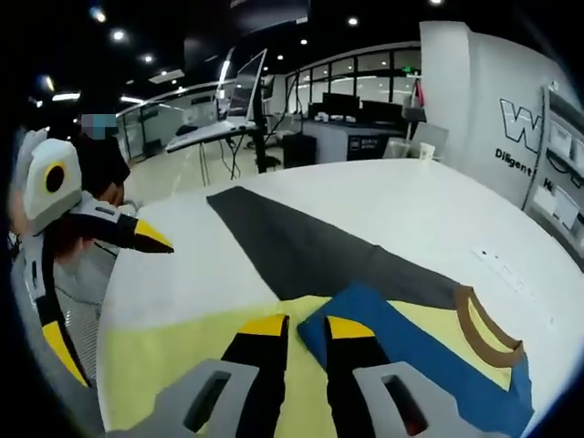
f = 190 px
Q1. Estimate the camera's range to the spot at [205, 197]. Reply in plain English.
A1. The spot at [205, 197] lies at roughly 388 mm from the camera.

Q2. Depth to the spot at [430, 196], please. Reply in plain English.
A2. The spot at [430, 196] appears at a camera distance of 398 mm.

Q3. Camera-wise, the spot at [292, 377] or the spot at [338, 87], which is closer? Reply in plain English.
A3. Of the spot at [292, 377] and the spot at [338, 87], the one in front from the camera's view is the spot at [292, 377].

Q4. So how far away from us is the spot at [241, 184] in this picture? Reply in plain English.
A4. The spot at [241, 184] appears at a camera distance of 439 mm.

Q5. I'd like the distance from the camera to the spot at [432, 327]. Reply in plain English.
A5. The estimated depth of the spot at [432, 327] from the camera is 143 mm.

